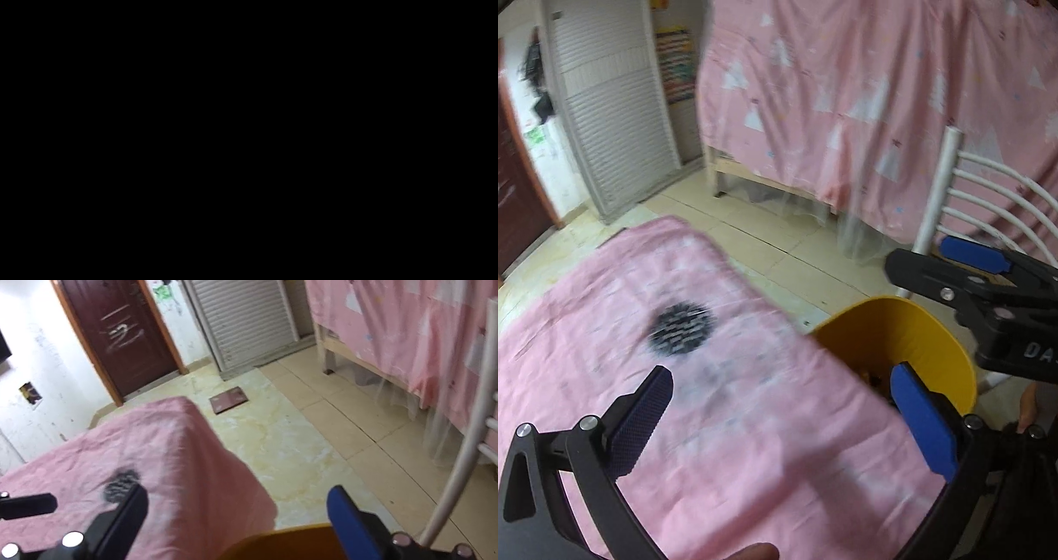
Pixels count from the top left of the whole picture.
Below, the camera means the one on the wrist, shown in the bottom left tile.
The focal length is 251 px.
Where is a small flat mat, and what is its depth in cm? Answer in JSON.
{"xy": [229, 400], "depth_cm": 186.0}
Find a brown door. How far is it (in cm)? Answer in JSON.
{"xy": [111, 323], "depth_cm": 224.5}
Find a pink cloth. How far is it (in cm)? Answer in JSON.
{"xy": [168, 494], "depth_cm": 21.7}
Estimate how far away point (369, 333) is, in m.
1.057
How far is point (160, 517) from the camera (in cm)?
19.6
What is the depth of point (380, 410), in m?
1.243
